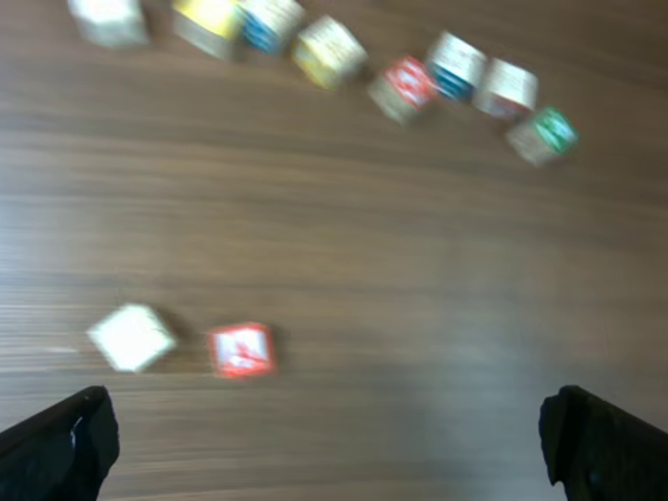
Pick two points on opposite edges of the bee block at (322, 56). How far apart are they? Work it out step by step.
True span: about 4.2 cm
Opposite edges: (305, 71), (351, 33)
Span in pixels = sqrt((351 - 305)^2 + (71 - 33)^2) = 60 px
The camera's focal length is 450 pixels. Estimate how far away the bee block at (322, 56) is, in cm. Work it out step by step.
Distance from the camera = focal length * true span / span in pixels = 450 * 4.2 / 60 = 31.5 cm
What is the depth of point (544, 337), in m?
0.363
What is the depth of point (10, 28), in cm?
28.3
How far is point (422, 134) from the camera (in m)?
0.354
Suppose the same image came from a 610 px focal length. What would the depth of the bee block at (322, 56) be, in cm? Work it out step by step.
Distance from the camera = focal length * true span / span in pixels = 610 * 4.2 / 60 = 42.7 cm
